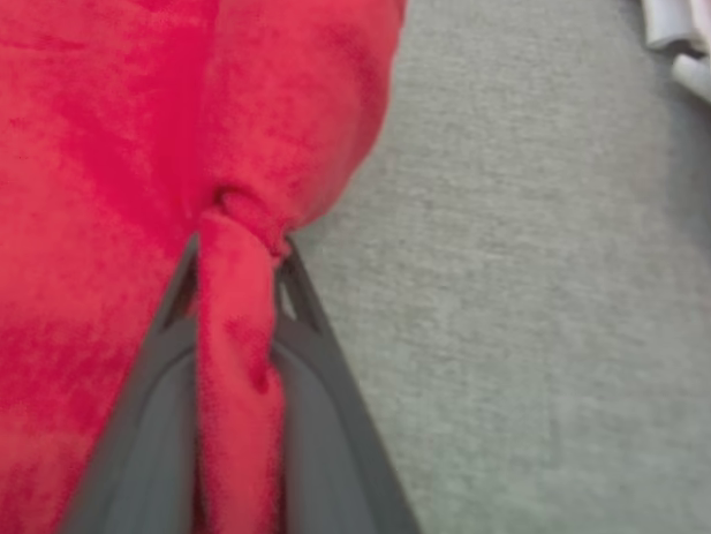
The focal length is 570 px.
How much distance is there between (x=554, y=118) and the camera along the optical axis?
16.2 cm

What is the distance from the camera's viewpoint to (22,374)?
0.09 meters

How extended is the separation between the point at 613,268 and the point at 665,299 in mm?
12

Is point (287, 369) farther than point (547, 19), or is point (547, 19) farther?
point (547, 19)

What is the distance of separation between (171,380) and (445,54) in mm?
137

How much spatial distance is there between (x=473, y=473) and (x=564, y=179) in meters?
0.08

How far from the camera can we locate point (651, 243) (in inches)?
5.61

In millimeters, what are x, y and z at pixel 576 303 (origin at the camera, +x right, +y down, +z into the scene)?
(46, 7, 130)

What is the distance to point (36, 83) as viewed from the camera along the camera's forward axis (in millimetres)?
120

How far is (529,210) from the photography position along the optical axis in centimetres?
14.2

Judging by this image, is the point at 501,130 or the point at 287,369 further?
the point at 501,130

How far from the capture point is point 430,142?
14.9 cm

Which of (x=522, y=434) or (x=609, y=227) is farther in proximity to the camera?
(x=609, y=227)

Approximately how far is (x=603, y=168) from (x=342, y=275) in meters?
0.08

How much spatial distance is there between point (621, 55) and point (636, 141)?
39 mm

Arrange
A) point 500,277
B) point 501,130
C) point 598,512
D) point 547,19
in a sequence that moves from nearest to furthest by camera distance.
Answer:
point 598,512 < point 500,277 < point 501,130 < point 547,19

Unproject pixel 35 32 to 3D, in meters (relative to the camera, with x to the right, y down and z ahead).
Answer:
(-0.079, -0.058, 0.124)

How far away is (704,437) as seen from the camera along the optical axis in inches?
4.73

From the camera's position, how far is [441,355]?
0.387 ft

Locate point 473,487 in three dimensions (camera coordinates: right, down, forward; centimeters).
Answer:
(2.0, 3.8, 10.7)

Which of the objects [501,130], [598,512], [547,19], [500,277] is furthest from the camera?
[547,19]

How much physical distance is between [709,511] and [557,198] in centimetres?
6.9

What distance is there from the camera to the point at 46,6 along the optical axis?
0.13 m
